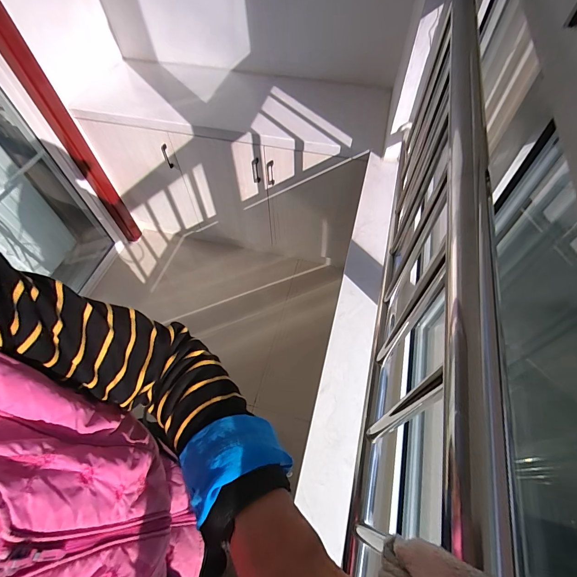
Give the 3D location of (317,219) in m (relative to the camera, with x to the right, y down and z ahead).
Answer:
(0.127, -0.312, 1.448)

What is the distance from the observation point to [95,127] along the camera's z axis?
130.2 cm

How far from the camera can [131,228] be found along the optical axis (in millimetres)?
1813

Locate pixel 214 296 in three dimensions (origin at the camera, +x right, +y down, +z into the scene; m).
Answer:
(-0.397, 0.042, 1.720)

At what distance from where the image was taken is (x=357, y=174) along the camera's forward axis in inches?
45.97

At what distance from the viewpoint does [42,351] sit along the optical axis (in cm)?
22.1

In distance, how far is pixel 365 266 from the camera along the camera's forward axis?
871 mm

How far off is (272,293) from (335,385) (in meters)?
1.005

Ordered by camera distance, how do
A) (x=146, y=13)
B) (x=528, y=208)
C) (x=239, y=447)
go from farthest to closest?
(x=146, y=13), (x=528, y=208), (x=239, y=447)

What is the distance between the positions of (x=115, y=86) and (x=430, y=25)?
1195 mm

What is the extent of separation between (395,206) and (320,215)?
0.642m

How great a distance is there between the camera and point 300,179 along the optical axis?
4.160ft

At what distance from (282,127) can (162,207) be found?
78.6 centimetres

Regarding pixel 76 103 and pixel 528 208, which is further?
pixel 76 103

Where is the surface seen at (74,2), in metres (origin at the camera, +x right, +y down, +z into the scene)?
(-0.760, -1.015, 1.147)

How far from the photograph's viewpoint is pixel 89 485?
0.207 meters

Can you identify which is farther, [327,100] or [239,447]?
[327,100]

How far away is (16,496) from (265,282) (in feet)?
4.940

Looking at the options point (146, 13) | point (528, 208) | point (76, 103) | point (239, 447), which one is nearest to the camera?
point (239, 447)

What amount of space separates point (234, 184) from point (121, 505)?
1.302m

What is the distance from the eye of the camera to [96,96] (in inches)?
49.95

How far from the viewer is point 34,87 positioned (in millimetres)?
1175

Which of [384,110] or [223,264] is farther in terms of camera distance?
[223,264]
